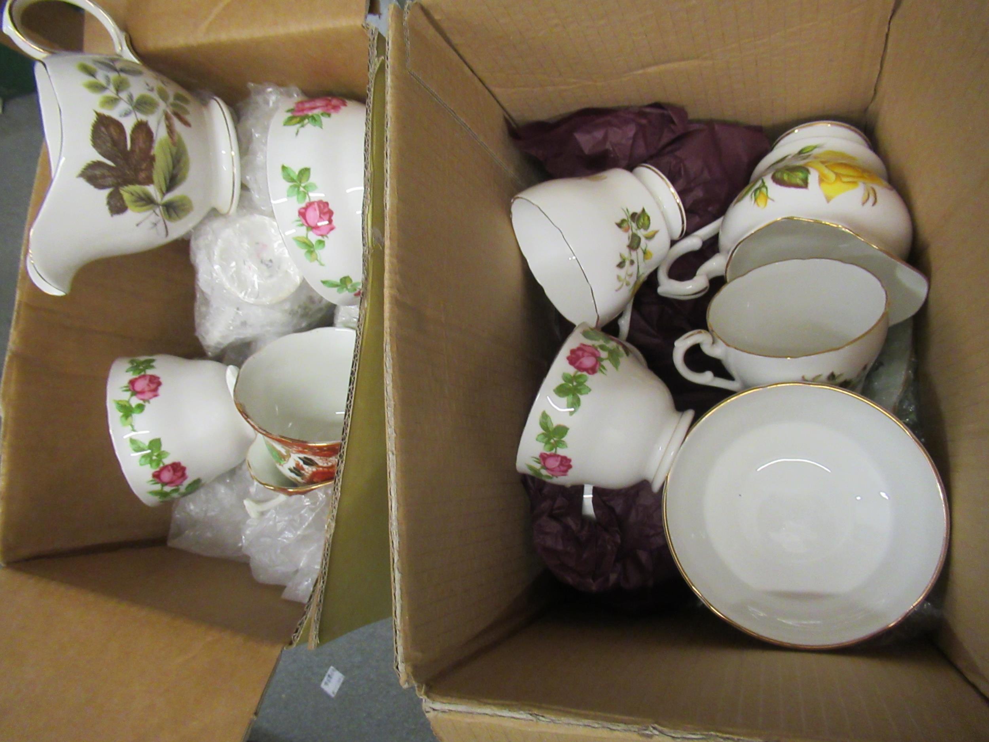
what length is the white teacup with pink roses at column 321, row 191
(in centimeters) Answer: 9.6
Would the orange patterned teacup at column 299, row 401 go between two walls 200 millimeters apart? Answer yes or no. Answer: yes
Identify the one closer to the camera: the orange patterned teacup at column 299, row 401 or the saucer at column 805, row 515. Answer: saucer
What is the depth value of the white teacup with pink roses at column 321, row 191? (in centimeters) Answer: 32.9
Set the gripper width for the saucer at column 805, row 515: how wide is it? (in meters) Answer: 0.134
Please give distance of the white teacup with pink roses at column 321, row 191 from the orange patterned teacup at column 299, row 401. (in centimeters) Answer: 13.6
